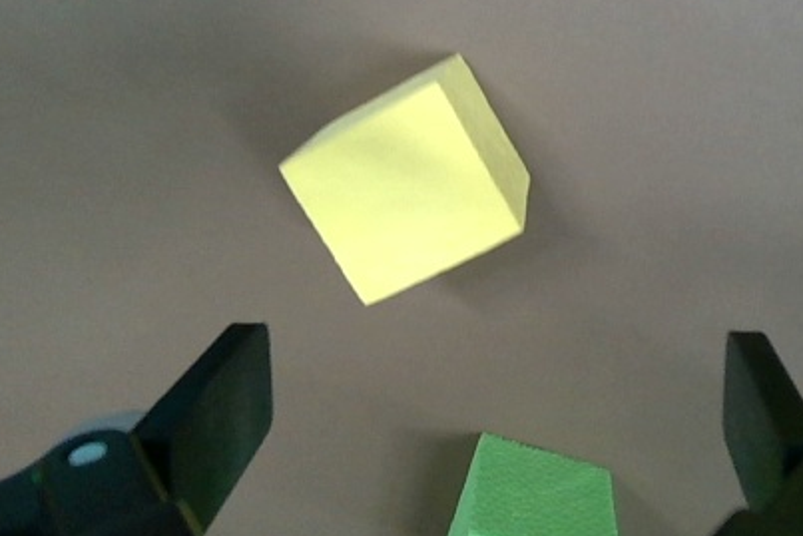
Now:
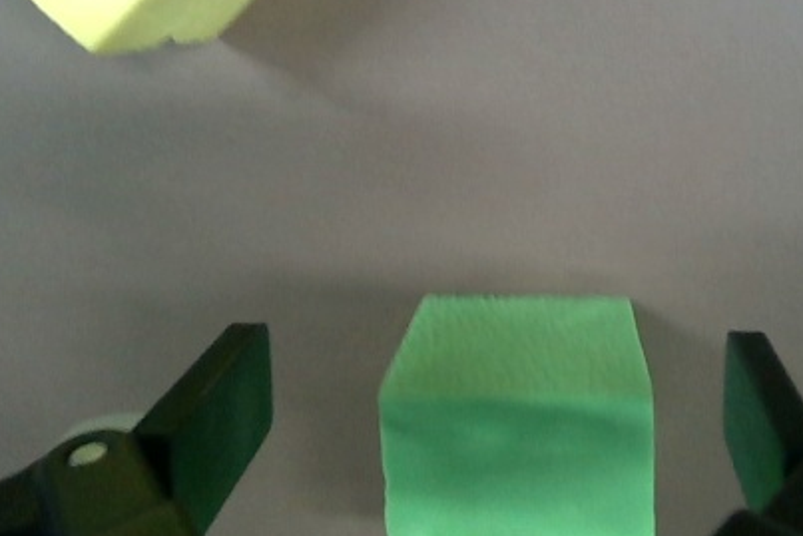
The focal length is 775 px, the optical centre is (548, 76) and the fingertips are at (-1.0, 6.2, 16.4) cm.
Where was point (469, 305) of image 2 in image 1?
[510, 451]
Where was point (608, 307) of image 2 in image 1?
[596, 477]
